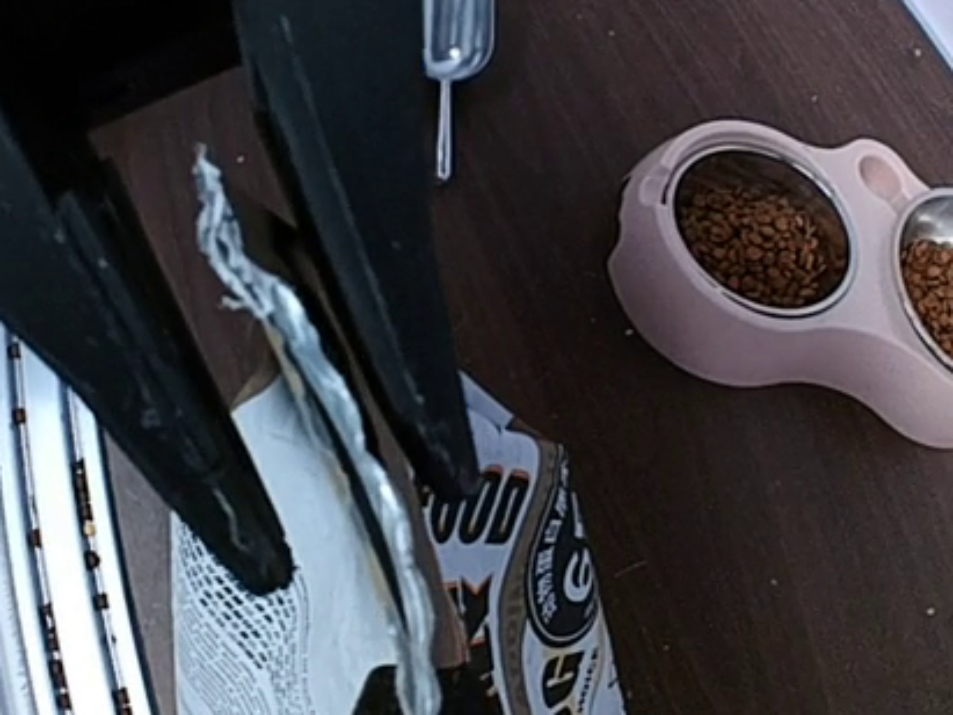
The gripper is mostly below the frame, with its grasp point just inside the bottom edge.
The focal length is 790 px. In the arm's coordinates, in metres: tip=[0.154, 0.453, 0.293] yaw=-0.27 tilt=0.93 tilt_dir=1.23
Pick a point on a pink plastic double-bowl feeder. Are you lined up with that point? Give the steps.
Pink plastic double-bowl feeder: pixel (861, 344)
Where the gripper would land if lowered straight down: (372, 688)
Error right in the image ≈ 0.266 m
Error up in the image ≈ 0.159 m
Image right, in the arm's axes = (cos(yaw), sin(yaw)) = (cos(-0.27), sin(-0.27)) = (0.964, -0.267)
Image up, in the arm's axes = (-sin(yaw), cos(yaw)) = (0.267, 0.964)
Move = error right × image right + error up × image up = 0.266 × (0.964, -0.267) + 0.159 × (0.267, 0.964) = (0.299, 0.082) m
New position = tip + move = (0.154, 0.453) + (0.299, 0.082) = (0.453, 0.535) m
Distance to move = √(0.299² + 0.082²) = 0.310 m
Lined up (within 0.02 m)? 0.310 ≥ 0.02, so no
